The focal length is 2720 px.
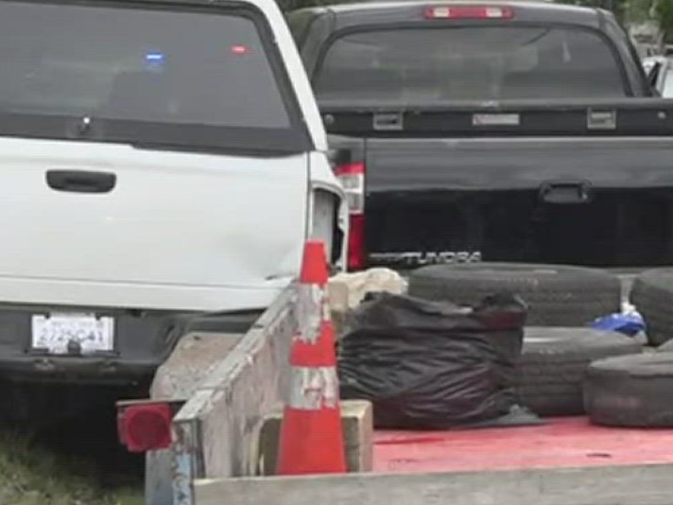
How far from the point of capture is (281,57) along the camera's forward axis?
10336 millimetres

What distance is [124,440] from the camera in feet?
22.8

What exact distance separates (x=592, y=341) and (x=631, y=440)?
0.79 metres

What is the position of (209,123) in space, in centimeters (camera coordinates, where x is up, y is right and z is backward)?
(48, -47, -1012)

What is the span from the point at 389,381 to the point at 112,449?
13.5 feet

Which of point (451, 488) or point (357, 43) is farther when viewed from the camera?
point (357, 43)

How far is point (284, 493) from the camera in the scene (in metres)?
6.33

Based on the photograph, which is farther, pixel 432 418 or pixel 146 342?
pixel 146 342

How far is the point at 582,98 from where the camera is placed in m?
13.3

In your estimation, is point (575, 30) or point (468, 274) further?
point (575, 30)

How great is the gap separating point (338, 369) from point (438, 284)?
4.08 ft

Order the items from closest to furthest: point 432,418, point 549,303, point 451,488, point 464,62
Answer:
point 451,488 < point 432,418 < point 549,303 < point 464,62

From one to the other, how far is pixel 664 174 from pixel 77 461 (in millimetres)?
2774

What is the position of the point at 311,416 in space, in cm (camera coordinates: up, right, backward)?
(-43, -7, -722)

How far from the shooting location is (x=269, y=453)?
7.56 meters

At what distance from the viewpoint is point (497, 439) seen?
8.07 metres

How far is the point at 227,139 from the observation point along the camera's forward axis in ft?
32.8

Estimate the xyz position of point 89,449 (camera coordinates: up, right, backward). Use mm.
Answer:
(-860, -1076, -12001)

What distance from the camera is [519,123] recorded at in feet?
39.4

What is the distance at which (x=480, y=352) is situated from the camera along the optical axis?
8143 mm

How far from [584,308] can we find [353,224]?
156cm

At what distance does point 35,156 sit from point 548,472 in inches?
154

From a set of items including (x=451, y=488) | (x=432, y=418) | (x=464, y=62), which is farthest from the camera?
(x=464, y=62)
